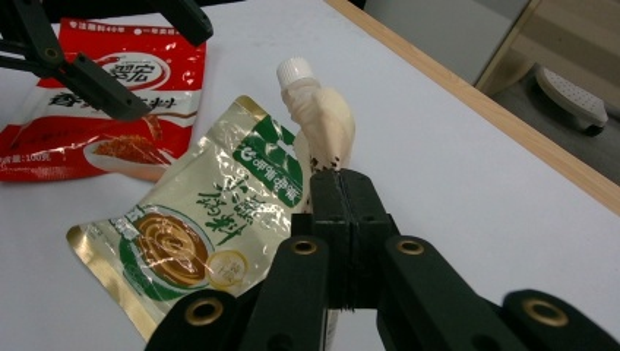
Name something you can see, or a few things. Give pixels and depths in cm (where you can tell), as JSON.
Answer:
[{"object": "red seasoning sachet", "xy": [179, 79], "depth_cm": 34.0}, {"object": "cream spouted pouch", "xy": [322, 120]}]

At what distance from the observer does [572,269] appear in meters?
0.28

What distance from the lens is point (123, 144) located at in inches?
10.07

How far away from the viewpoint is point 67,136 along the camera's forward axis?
0.25m

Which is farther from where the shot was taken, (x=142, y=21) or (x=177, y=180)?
(x=142, y=21)

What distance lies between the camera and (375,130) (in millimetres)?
352

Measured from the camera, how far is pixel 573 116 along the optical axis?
5.309ft

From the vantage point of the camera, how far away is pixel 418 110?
389 millimetres

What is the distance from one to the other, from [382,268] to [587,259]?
0.32 meters

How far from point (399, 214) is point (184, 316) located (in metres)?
0.25

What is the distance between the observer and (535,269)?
0.27m

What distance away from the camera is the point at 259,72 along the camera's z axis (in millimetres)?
388

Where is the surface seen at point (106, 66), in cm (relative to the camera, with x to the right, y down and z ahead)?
(-21.7, -11.6, 33.7)

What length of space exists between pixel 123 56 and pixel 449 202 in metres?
0.38

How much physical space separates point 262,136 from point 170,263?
123 millimetres

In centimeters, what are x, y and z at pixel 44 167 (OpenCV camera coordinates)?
(-20.3, -0.6, 24.2)

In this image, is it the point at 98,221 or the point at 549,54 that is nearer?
the point at 98,221

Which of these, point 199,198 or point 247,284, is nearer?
point 247,284
